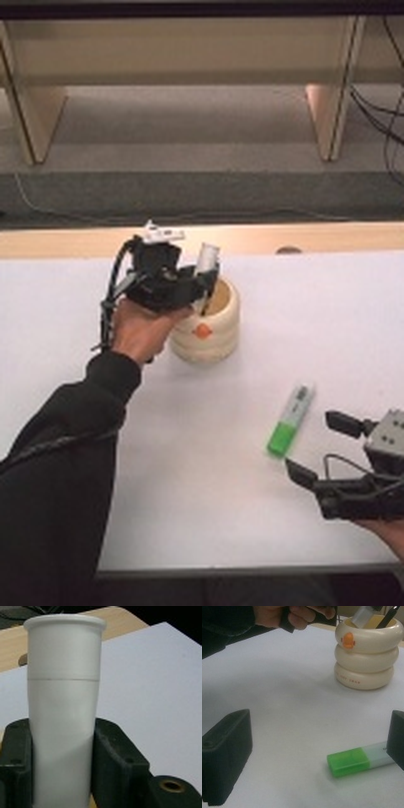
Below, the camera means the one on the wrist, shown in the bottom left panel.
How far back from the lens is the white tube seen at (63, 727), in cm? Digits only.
8.4
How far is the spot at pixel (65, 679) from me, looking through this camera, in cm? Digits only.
8.3
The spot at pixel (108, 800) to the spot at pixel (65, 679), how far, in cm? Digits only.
3.7
